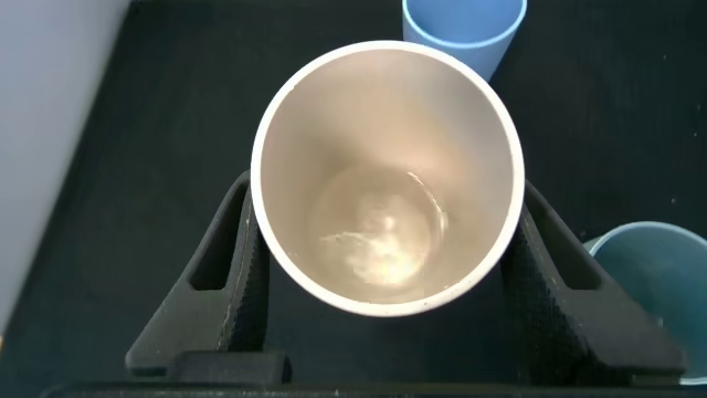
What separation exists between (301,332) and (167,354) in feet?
0.707

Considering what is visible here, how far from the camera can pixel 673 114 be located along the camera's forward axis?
28.4 centimetres

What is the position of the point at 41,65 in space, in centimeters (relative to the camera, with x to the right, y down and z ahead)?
(-28.4, -12.3, 32.8)

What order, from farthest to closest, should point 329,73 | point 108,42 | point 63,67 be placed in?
point 108,42, point 63,67, point 329,73

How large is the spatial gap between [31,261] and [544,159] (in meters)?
0.456

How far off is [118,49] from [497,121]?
0.459 m

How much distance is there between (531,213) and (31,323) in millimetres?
391

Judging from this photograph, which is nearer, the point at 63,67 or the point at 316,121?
the point at 316,121

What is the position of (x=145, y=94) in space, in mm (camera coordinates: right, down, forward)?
(-214, -109, 376)

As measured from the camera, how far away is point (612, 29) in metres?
0.317

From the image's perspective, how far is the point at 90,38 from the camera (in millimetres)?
377

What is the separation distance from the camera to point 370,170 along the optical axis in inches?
5.60

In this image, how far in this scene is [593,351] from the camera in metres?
0.066

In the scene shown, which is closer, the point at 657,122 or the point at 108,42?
the point at 657,122

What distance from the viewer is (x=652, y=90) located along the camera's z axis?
294 millimetres

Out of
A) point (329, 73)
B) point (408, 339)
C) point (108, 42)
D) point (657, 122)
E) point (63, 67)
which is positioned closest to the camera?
point (329, 73)

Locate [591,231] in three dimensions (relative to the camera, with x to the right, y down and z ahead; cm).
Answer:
(18.1, 2.5, 26.2)

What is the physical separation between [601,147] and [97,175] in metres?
0.453

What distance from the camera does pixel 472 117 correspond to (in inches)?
4.06

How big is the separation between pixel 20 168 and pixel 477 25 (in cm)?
40.0

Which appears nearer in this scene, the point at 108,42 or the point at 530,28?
the point at 530,28

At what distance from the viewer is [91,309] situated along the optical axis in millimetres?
298

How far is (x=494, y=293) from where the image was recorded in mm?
262
